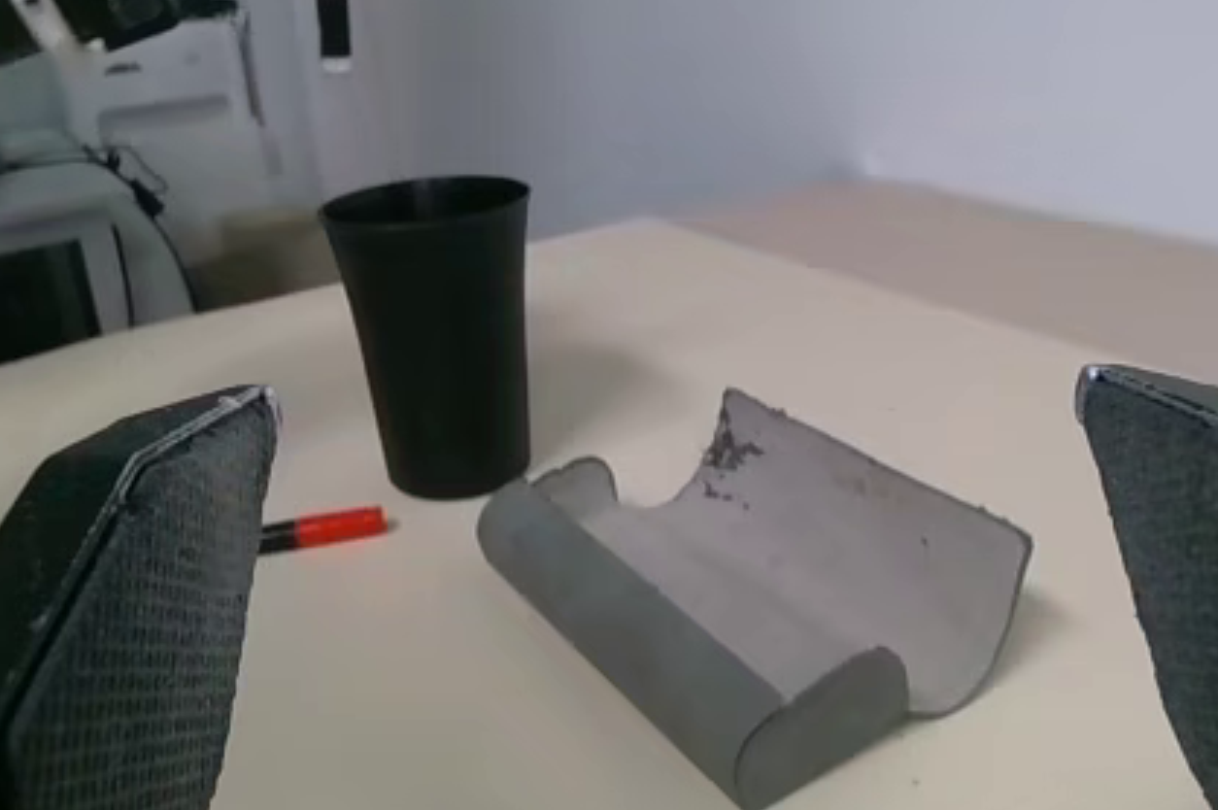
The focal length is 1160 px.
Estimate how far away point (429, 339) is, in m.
0.423
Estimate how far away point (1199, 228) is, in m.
0.666
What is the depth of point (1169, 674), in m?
0.087
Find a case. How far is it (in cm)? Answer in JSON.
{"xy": [761, 581], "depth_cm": 37.8}
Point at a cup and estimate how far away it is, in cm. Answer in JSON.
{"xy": [432, 330], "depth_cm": 42.2}
